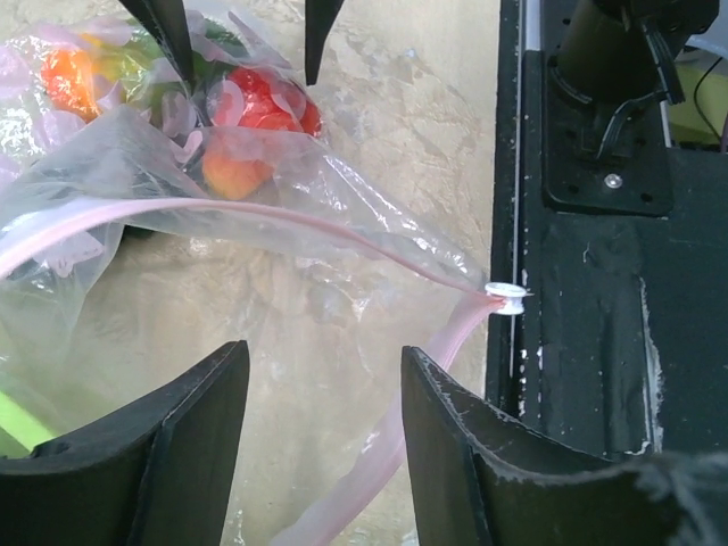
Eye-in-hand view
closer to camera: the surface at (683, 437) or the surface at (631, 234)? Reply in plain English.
Of the surface at (683, 437) and the surface at (631, 234), the shallower in depth is the surface at (683, 437).

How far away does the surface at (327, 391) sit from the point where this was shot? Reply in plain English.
The surface at (327, 391) is at a depth of 247 mm.

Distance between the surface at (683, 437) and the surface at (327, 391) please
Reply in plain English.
The vector from the surface at (683, 437) to the surface at (327, 391) has a length of 169 mm.

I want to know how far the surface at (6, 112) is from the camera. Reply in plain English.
The estimated depth of the surface at (6, 112) from the camera is 239 mm.

